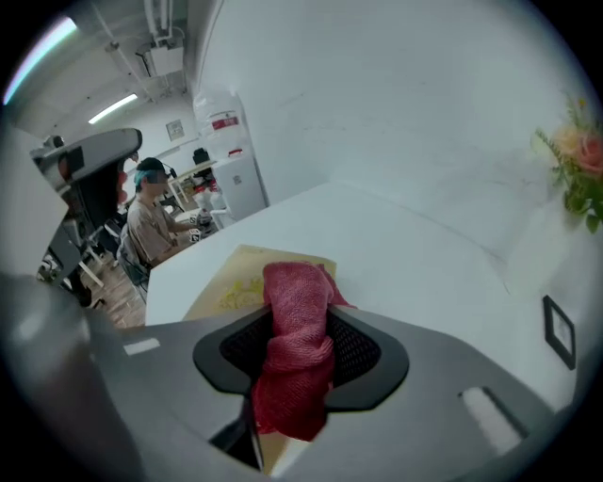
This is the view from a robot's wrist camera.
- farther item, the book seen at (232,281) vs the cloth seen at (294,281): the book
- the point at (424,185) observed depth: 0.245 m
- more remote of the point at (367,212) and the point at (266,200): the point at (266,200)
